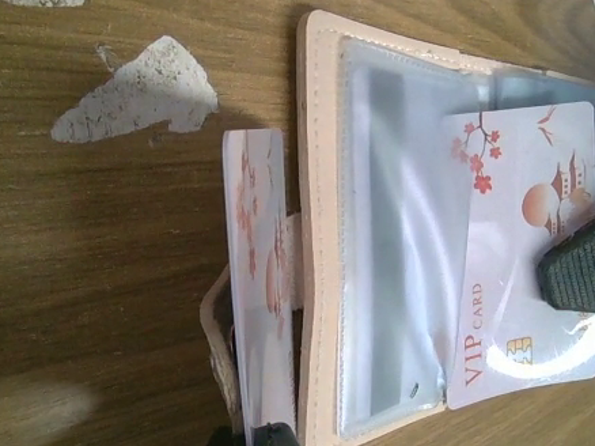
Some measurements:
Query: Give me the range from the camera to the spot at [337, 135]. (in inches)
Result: approximately 4.9 inches
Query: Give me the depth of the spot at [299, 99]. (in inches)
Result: approximately 4.8 inches
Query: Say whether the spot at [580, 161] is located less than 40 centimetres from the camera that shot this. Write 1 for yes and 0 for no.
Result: 1
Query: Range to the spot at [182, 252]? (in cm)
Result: approximately 10.7 centimetres
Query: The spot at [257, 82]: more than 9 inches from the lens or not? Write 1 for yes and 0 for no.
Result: 0
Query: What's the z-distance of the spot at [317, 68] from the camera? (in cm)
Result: approximately 12.2 centimetres
